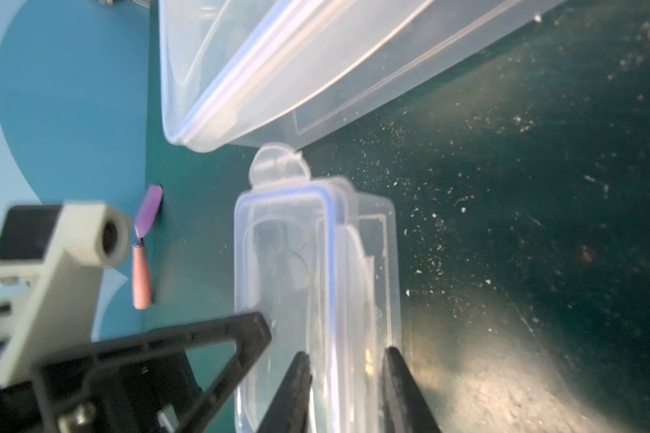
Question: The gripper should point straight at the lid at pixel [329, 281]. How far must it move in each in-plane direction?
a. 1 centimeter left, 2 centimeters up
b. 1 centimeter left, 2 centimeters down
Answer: a

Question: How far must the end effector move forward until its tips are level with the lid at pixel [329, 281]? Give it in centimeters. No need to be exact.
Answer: 2 centimeters

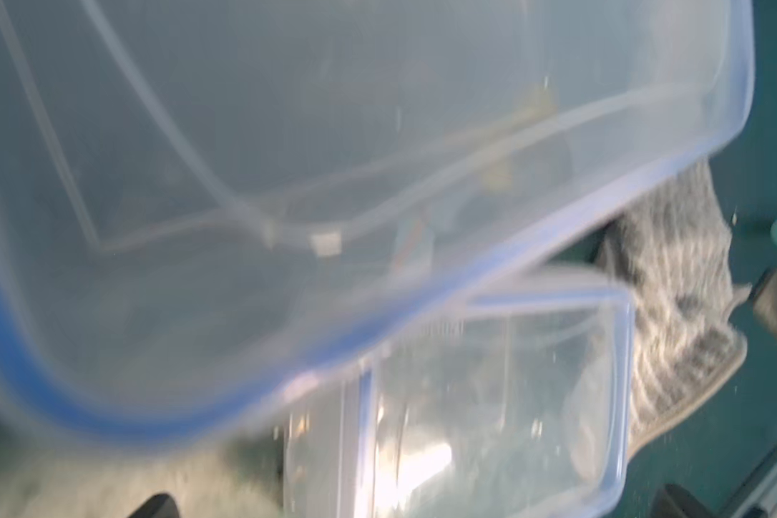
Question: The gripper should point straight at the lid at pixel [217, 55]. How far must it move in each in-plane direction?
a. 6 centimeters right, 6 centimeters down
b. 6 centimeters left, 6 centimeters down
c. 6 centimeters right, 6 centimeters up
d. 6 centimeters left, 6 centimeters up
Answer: d

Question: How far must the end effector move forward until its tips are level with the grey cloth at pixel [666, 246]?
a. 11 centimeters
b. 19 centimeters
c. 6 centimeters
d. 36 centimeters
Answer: b

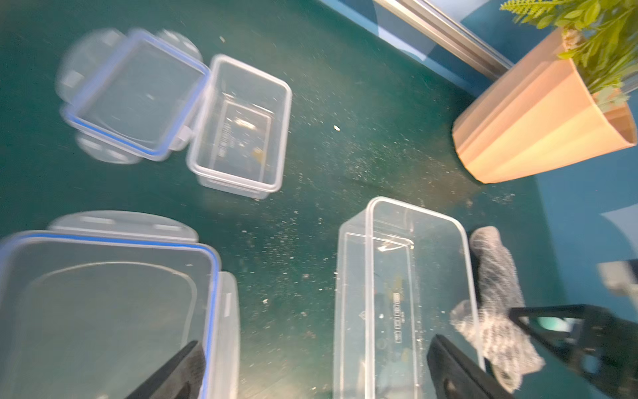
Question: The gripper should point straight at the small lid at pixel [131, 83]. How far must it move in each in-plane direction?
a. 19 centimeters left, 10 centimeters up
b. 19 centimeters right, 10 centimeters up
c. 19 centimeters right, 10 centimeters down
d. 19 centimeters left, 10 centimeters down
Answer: a

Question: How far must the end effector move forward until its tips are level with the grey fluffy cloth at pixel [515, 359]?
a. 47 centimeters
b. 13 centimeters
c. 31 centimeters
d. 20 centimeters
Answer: b

